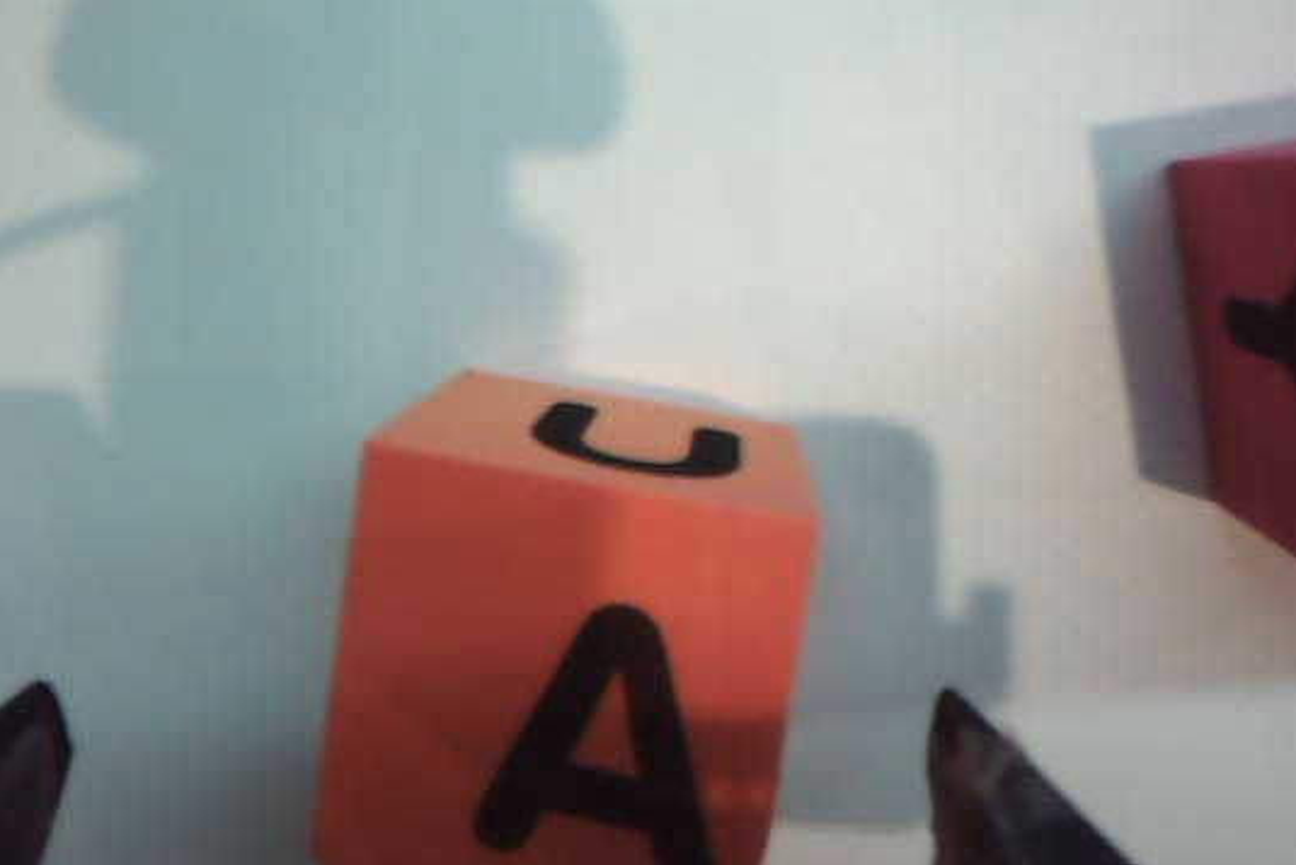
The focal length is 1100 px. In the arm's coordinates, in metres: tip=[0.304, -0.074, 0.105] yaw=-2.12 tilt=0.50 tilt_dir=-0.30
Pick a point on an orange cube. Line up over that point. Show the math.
Orange cube: at (572, 614)
Spot straight below the gripper: (547, 625)
Error right in the image: about 0.003 m
Error up in the image: about 0.002 m
Image right, in the arm's axes = (cos(yaw), sin(yaw)) = (cos(-2.12), sin(-2.12)) = (-0.522, -0.853)
Image up, in the arm's axes = (-sin(yaw), cos(yaw)) = (0.853, -0.522)
Move = error right * image right + error up * image up = 0.003 * (-0.522, -0.853) + 0.002 * (0.853, -0.522) = (0.000, -0.004) m
Goal = tip + move = (0.304, -0.074) + (0.000, -0.004) = (0.304, -0.078) m
Distance to move = sqrt(0.000^2 + (-0.004)^2) = 0.004 m
Already lined up (within 0.02 m)? 0.004 < 0.02, so yes
